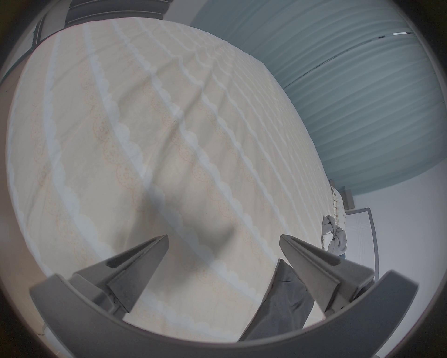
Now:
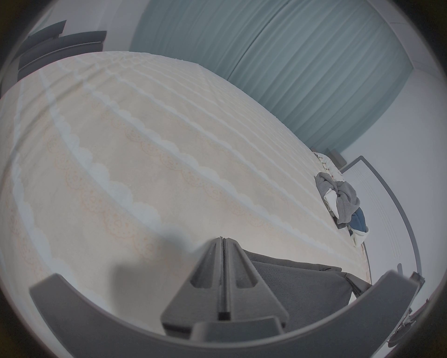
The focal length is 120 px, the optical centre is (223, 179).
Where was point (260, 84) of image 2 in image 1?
[311, 105]
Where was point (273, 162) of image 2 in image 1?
[305, 206]
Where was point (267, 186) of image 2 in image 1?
[298, 226]
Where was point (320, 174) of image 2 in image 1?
[328, 217]
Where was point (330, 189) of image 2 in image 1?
[329, 231]
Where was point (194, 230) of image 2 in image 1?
[274, 249]
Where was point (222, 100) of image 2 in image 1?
[288, 136]
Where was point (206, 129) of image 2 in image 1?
[282, 180]
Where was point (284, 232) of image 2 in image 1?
hidden
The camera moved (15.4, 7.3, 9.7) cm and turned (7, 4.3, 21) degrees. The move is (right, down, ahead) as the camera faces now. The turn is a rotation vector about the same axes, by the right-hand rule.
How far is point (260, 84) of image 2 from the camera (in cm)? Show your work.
Match in image 1: (311, 105)
Lens distortion: too large to triangulate
Estimated depth ≈ 104.4 cm
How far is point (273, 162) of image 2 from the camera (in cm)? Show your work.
Match in image 1: (305, 206)
Lens distortion: too large to triangulate
Estimated depth ≈ 26.9 cm
